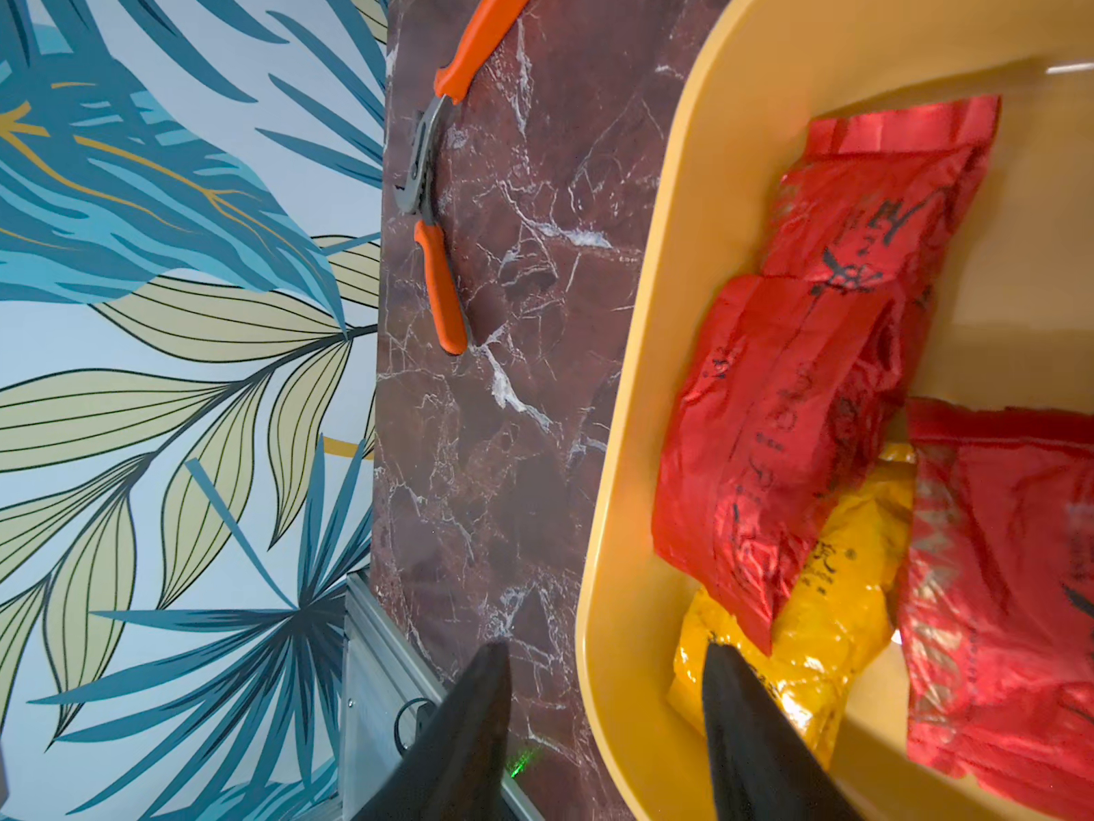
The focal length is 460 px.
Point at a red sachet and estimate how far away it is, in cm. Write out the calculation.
Position in the image: (774, 427)
Endpoints: (715, 298), (906, 388)
Size in pixels = √((906 − 715)² + (388 − 298)²) = 211 px
Actual size ≈ 6.1 cm
Depth = focal length × actual size / size in pixels = 460 × 6.1 / 211 = 13.3 cm
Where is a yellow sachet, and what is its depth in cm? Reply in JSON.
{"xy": [833, 612], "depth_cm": 13.6}
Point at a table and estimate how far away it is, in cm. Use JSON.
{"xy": [528, 354], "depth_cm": 29.2}
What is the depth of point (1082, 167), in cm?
12.0
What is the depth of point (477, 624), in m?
0.348
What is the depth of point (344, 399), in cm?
51.2
